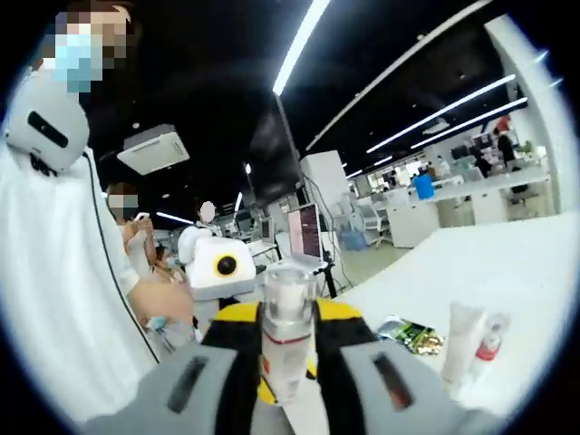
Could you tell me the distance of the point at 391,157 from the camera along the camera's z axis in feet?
16.174

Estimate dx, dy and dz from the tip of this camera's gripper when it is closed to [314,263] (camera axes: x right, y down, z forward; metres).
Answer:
(0.097, 0.135, 0.621)

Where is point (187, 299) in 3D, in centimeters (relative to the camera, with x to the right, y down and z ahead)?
(-12.9, 10.7, 20.1)

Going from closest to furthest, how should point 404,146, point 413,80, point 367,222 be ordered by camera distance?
point 413,80, point 367,222, point 404,146

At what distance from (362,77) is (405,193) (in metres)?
1.957

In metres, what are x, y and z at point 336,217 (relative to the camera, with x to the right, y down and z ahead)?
(1.147, 0.043, 4.407)

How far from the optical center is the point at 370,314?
0.473 m

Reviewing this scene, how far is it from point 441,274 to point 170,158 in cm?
332.4

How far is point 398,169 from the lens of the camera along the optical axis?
4.863 meters

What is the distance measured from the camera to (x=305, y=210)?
797 mm

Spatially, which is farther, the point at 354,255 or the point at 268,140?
the point at 354,255

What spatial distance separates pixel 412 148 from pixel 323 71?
426.9 cm

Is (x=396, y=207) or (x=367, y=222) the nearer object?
(x=396, y=207)

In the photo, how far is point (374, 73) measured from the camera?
1976mm

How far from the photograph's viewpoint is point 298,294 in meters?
0.102

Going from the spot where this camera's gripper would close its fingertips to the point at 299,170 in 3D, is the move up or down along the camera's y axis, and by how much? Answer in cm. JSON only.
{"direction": "up", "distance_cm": 18.9}

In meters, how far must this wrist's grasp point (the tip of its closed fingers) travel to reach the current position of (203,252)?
0.108

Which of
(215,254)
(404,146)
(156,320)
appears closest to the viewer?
(215,254)

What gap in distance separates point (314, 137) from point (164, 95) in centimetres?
318.5

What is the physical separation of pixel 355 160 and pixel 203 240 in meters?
5.811

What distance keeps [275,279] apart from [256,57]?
86.98 inches

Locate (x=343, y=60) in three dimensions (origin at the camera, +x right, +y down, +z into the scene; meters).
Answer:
(0.692, -1.968, 1.722)

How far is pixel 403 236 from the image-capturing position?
2.628 m

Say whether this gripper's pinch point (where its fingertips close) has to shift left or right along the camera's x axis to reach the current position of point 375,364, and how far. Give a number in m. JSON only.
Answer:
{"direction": "right", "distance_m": 0.018}

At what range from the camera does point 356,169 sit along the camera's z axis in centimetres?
533.8

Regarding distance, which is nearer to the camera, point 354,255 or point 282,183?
point 282,183

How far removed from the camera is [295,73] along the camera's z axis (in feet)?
6.352
